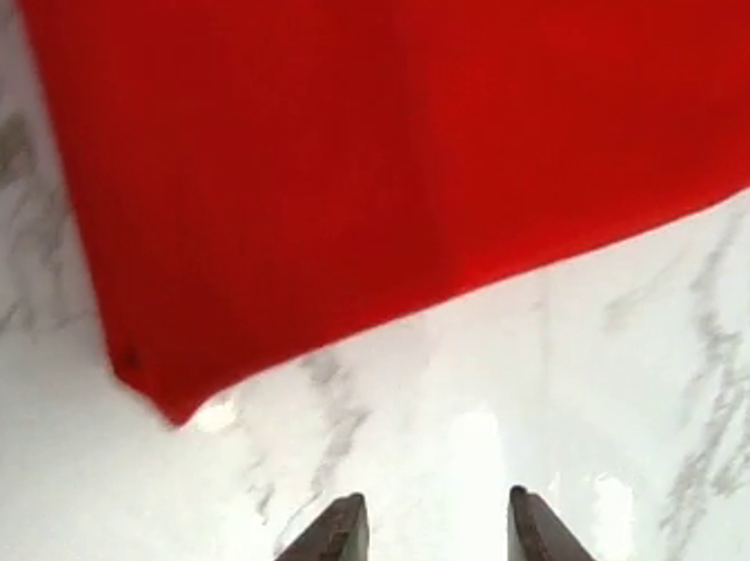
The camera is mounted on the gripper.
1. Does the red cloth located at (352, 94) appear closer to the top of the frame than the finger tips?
yes
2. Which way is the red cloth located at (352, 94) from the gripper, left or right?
left
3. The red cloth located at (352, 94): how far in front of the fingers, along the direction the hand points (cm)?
about 4.9 centimetres
